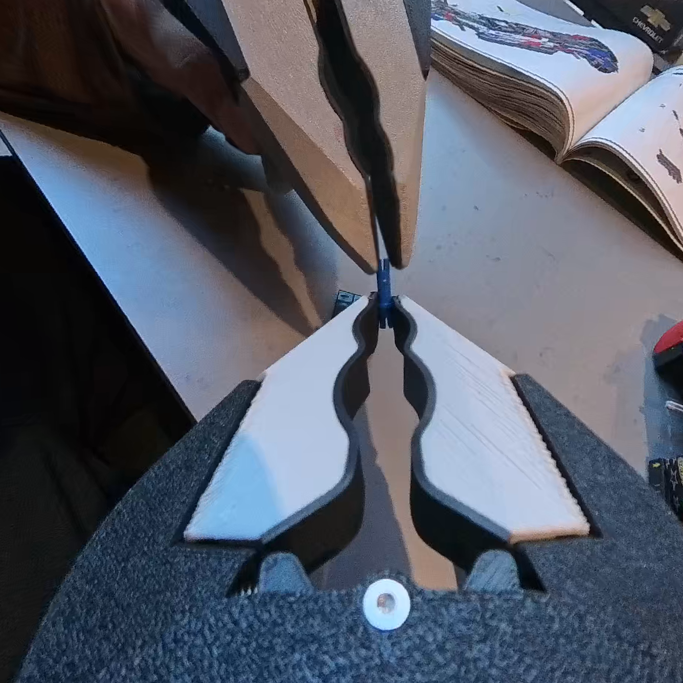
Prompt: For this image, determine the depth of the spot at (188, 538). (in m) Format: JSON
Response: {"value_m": 0.067}

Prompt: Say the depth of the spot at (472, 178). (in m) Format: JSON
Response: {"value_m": 0.280}

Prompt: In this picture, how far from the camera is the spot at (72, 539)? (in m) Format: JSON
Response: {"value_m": 0.231}

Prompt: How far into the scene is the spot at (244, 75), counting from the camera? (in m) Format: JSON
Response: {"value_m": 0.119}

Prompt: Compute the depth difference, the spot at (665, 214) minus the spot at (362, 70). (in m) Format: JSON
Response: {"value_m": 0.149}

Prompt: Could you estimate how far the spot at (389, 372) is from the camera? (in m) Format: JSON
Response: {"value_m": 0.200}

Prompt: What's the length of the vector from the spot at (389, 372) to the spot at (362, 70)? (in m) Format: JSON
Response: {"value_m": 0.124}

